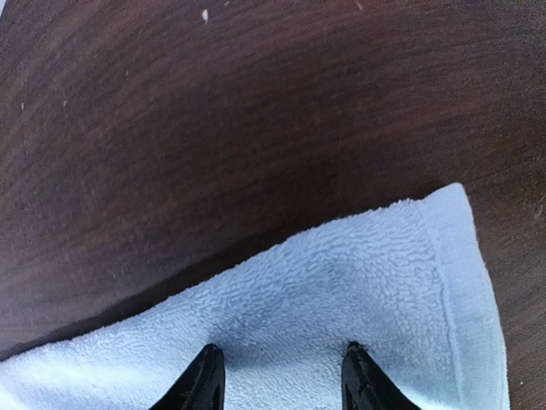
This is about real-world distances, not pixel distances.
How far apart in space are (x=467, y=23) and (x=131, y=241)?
0.147 meters

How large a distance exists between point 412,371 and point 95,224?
0.134 m

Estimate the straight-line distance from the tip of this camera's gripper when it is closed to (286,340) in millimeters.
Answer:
9

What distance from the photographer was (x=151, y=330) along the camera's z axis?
0.319 feet

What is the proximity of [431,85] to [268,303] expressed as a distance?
0.088 m

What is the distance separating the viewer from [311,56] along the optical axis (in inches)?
3.26

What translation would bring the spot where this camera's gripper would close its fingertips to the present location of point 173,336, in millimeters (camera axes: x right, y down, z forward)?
(-40, -5, 3)

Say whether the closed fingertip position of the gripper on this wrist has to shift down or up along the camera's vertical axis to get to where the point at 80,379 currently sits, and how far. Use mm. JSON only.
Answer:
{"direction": "down", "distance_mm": 39}

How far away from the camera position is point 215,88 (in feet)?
0.289

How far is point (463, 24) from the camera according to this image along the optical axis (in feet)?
0.240

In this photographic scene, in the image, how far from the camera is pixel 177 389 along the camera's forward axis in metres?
0.063

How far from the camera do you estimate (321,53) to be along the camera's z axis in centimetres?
8.2

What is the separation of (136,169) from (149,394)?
3.90 inches

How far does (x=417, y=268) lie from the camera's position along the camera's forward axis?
0.081m

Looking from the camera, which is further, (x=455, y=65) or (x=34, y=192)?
(x=34, y=192)

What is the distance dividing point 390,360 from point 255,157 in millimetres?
83

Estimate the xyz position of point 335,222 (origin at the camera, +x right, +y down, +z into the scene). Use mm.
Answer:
(18, 6, 88)

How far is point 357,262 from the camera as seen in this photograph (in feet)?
0.275

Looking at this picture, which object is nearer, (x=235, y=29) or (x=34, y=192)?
(x=235, y=29)

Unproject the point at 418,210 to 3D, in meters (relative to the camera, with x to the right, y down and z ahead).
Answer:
(0.044, 0.002, 0.082)

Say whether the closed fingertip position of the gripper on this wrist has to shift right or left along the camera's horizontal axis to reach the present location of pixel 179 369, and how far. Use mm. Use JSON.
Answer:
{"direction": "left", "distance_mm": 40}

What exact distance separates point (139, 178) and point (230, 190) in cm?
3.5

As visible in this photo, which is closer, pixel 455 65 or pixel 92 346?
pixel 455 65

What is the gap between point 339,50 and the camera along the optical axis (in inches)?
3.20

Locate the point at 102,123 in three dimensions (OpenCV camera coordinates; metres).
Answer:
(-0.068, -0.031, 0.095)
